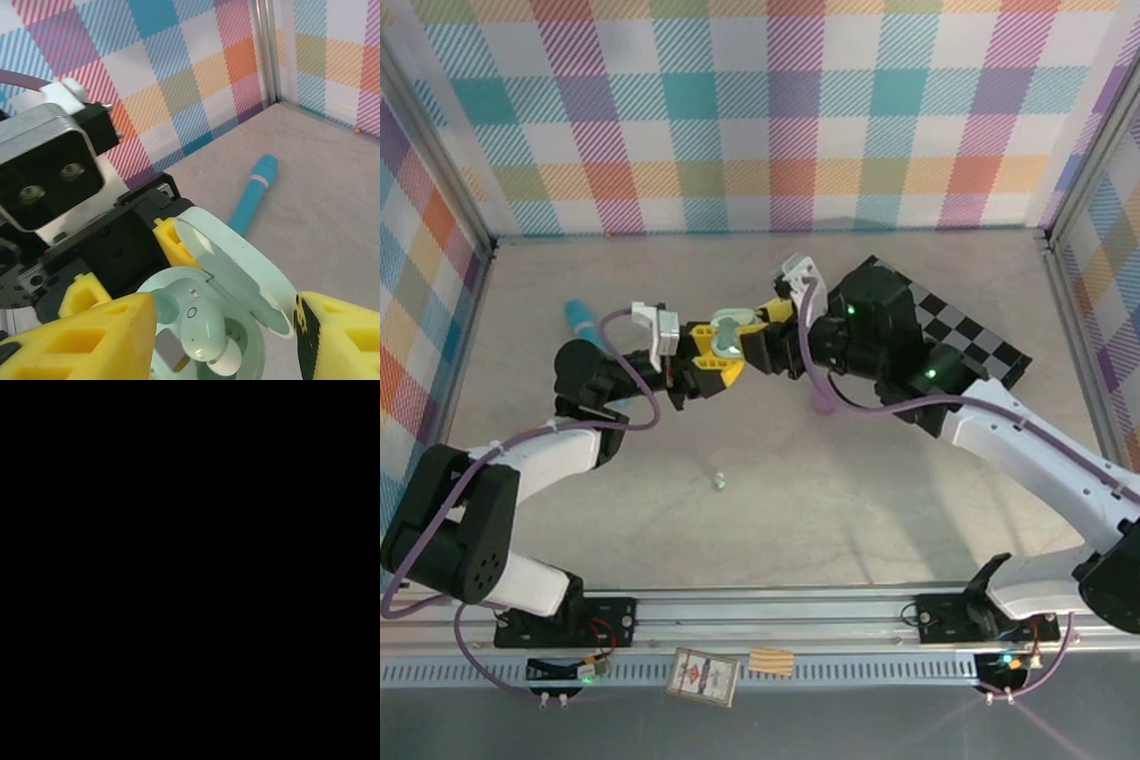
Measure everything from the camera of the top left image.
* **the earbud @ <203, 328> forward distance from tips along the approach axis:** 0.7 centimeters
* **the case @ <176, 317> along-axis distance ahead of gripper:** 2.0 centimeters
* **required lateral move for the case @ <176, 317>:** Left
